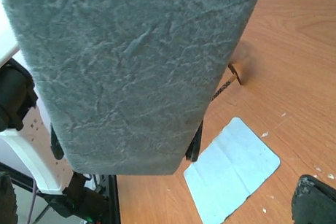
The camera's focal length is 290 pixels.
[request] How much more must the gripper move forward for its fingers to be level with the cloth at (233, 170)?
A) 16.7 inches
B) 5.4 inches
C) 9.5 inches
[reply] C)
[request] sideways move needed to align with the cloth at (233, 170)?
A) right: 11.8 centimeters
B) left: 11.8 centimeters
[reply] A)
